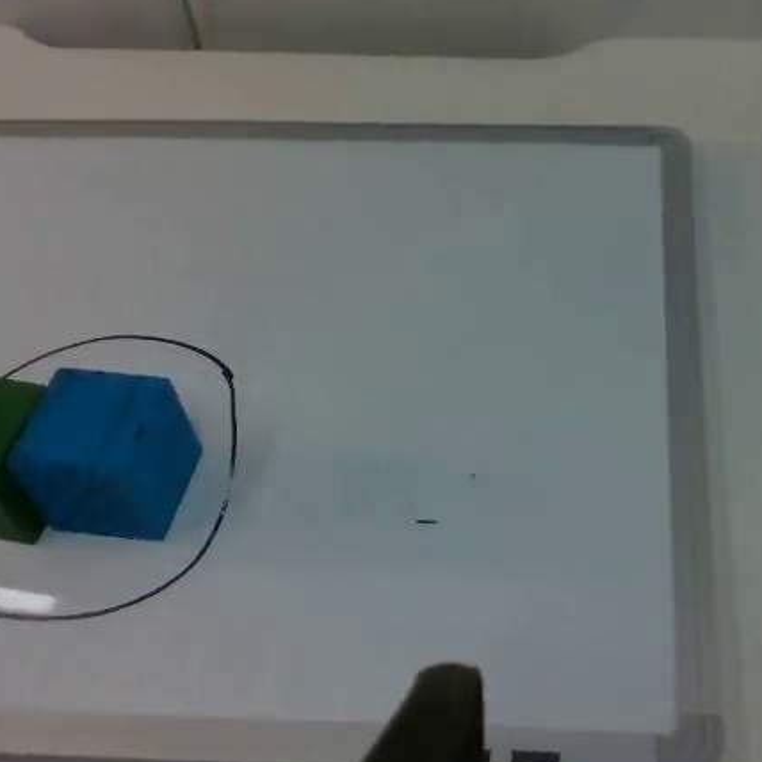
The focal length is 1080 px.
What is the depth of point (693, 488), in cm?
47.4
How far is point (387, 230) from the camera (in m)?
0.590
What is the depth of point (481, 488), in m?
0.477
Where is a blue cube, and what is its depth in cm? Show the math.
Pixel: (107, 453)
Edges: (14, 443), (197, 463)
Apparent span = sqrt((197 - 14)**2 + (463 - 443)**2) = 184 px
True span ~ 7.5 cm
Depth = focal length * true span / apparent span = 1080 * 7.5 / 184 = 44.0 cm
